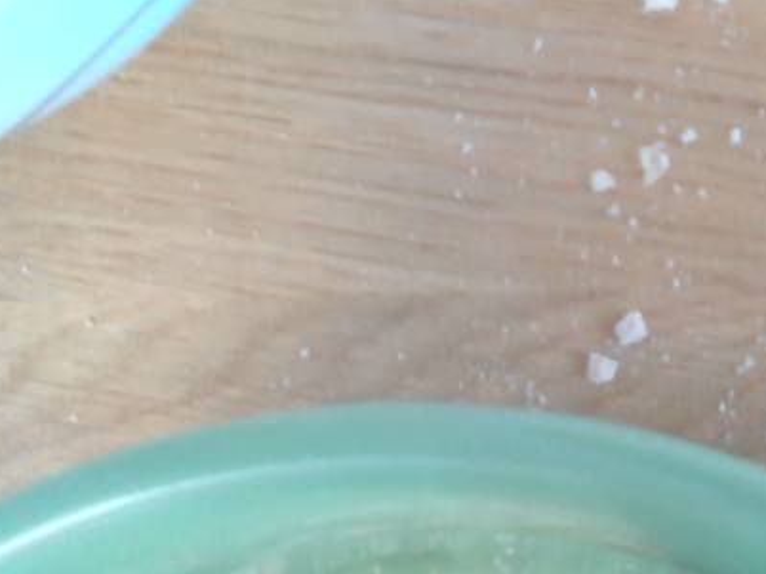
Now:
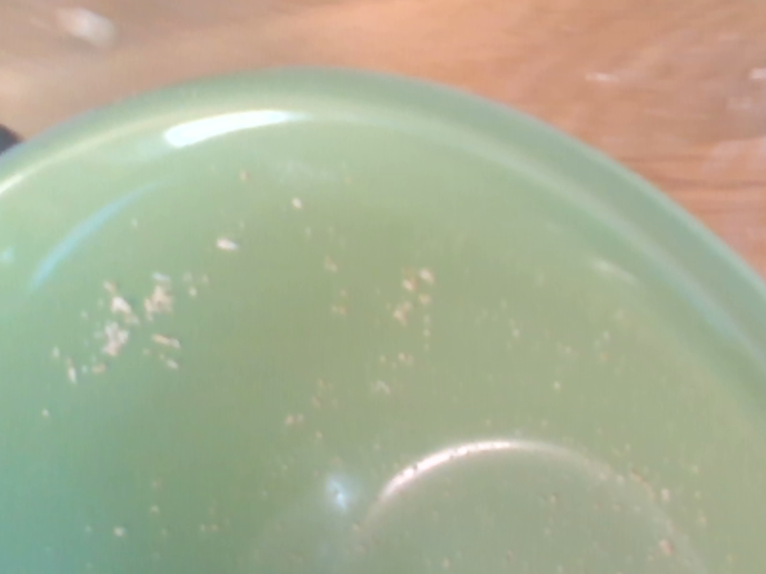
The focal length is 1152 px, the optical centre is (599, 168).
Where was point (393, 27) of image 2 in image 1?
out of view
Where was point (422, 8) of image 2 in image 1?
out of view
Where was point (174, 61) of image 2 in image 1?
out of view
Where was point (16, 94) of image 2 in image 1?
out of view
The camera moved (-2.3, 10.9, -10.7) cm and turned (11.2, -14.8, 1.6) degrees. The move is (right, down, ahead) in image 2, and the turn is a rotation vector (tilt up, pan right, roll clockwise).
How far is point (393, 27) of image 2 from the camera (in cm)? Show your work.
Same point in image 1: out of view, so can't triangulate
Depth: about 30.0 cm
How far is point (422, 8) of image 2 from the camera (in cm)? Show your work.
Same point in image 1: out of view, so can't triangulate
Depth: about 29.8 cm
